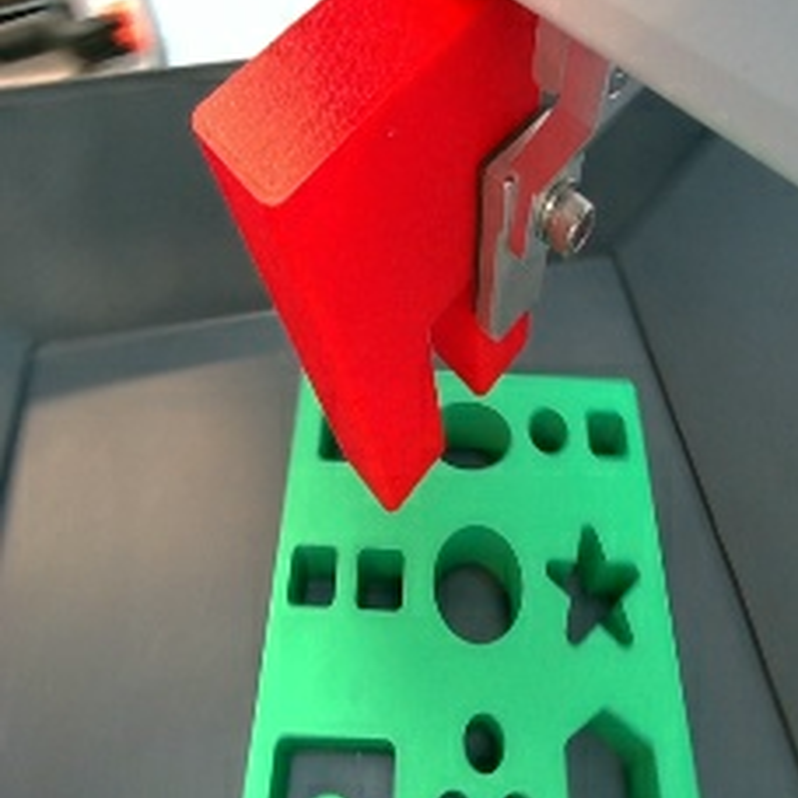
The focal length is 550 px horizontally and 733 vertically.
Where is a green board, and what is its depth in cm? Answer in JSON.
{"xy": [456, 649], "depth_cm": 30.1}
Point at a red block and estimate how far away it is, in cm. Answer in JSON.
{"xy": [348, 155], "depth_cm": 9.5}
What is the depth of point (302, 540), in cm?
32.3
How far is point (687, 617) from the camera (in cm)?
36.2
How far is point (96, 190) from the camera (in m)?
0.379
